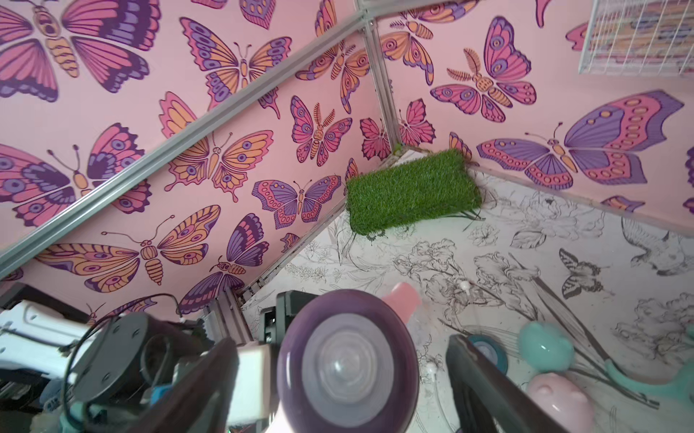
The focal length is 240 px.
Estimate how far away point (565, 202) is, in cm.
52.5
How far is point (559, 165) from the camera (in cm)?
53.4
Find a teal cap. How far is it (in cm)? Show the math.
Location: (545, 347)
Endpoints: (529, 365), (561, 332)
Size in the image = √((561 - 529)² + (365 - 332)²) = 46 px
Actual size ≈ 6.7 cm
Distance from the camera = focal length · actual size / size in the image = 240 · 6.7 / 46 = 35.0 cm
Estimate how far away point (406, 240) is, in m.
0.61
